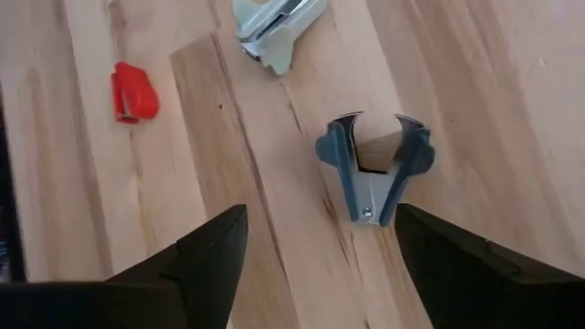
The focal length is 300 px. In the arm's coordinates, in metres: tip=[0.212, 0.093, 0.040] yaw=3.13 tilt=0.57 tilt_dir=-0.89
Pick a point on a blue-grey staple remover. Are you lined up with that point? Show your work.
Blue-grey staple remover: at (369, 194)
Where the gripper would land: (352, 207)
Offset right in the picture ≈ 0.009 m
Offset up in the picture ≈ 0.006 m
Picture right, in the arm's axes = (cos(yaw), sin(yaw)) = (cos(3.13), sin(3.13)) = (-1.000, 0.012)
Picture up, in the arm's axes = (-sin(yaw), cos(yaw)) = (-0.012, -1.000)
Move = offset right · picture right + offset up · picture up = 0.009 · (-1.000, 0.012) + 0.006 · (-0.012, -1.000) = (-0.009, -0.006) m
Goal = tip + move = (0.212, 0.093) + (-0.009, -0.006) = (0.203, 0.087) m
Distance to move = √((-0.009)² + (-0.006)²) = 0.011 m
Lined up (within 0.02 m)? 0.011 < 0.02, so yes
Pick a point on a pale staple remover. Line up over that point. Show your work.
Pale staple remover: at (273, 26)
Where the gripper would land: (352, 207)
Offset right in the picture ≈ -0.037 m
Offset up in the picture ≈ 0.094 m
Picture right, in the arm's axes = (cos(yaw), sin(yaw)) = (cos(3.13), sin(3.13)) = (-1.000, 0.012)
Picture up, in the arm's axes = (-sin(yaw), cos(yaw)) = (-0.012, -1.000)
Move = offset right · picture right + offset up · picture up = -0.037 · (-1.000, 0.012) + 0.094 · (-0.012, -1.000) = (0.036, -0.094) m
Goal = tip + move = (0.212, 0.093) + (0.036, -0.094) = (0.248, -0.001) m
Distance to move = √(0.036² + (-0.094)²) = 0.101 m
Lined up to begin with (within 0.02 m)? 0.101 ≥ 0.02, so no
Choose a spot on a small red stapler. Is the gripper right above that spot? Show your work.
Small red stapler: at (132, 91)
Where the gripper would land: (352, 207)
Offset right in the picture ≈ -0.145 m
Offset up in the picture ≈ 0.072 m
Picture right, in the arm's axes = (cos(yaw), sin(yaw)) = (cos(3.13), sin(3.13)) = (-1.000, 0.012)
Picture up, in the arm's axes = (-sin(yaw), cos(yaw)) = (-0.012, -1.000)
Move = offset right · picture right + offset up · picture up = -0.145 · (-1.000, 0.012) + 0.072 · (-0.012, -1.000) = (0.144, -0.074) m
Goal = tip + move = (0.212, 0.093) + (0.144, -0.074) = (0.356, 0.019) m
Distance to move = √(0.144² + (-0.074)²) = 0.162 m
Lined up (within 0.02 m)? 0.162 ≥ 0.02, so no
